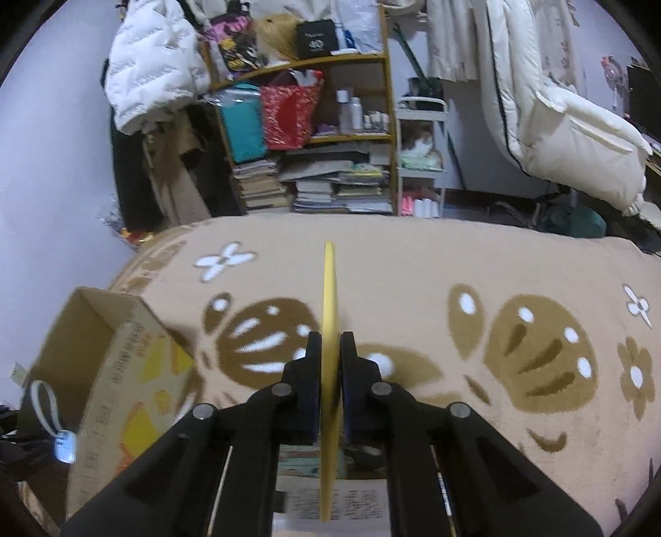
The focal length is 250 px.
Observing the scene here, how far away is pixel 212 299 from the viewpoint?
0.305m

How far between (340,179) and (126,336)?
98.3 centimetres

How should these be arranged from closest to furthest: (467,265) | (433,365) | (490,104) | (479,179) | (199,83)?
1. (433,365)
2. (467,265)
3. (490,104)
4. (199,83)
5. (479,179)

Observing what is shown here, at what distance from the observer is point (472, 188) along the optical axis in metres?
1.144

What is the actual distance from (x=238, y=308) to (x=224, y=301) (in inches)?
1.08

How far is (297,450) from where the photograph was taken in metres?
0.155

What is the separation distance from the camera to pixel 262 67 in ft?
2.403

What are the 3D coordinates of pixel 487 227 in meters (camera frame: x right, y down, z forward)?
(0.264, -0.079, 0.367)

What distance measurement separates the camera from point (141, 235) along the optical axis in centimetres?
91.4

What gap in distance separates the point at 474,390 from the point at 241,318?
0.839ft

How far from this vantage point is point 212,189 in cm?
103.7

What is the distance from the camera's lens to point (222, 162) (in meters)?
1.045

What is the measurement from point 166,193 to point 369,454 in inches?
46.00

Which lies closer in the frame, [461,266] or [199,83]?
[461,266]

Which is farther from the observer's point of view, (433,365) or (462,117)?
(462,117)

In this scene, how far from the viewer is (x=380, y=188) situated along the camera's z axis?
1026 millimetres

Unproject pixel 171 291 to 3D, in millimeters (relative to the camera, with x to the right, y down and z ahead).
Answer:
(-242, 26, 332)

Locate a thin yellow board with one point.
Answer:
(329, 289)
